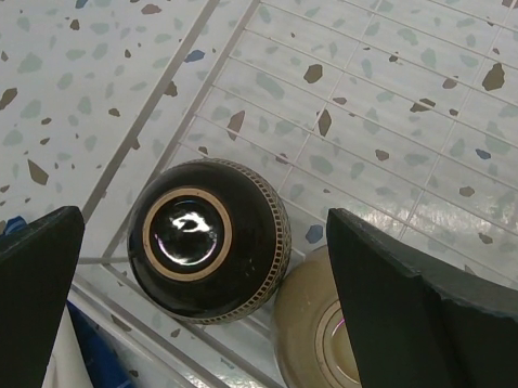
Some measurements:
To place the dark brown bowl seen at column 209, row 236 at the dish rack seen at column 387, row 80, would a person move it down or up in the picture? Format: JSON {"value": "up"}
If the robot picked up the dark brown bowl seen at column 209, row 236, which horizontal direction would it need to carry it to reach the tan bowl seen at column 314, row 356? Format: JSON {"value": "right"}
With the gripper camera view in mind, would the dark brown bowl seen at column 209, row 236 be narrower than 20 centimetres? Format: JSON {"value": true}
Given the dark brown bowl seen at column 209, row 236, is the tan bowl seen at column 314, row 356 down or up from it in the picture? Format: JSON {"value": "down"}
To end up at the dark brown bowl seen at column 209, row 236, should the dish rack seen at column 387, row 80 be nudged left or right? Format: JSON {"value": "left"}
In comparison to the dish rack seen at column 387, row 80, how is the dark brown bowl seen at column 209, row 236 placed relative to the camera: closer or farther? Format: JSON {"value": "closer"}
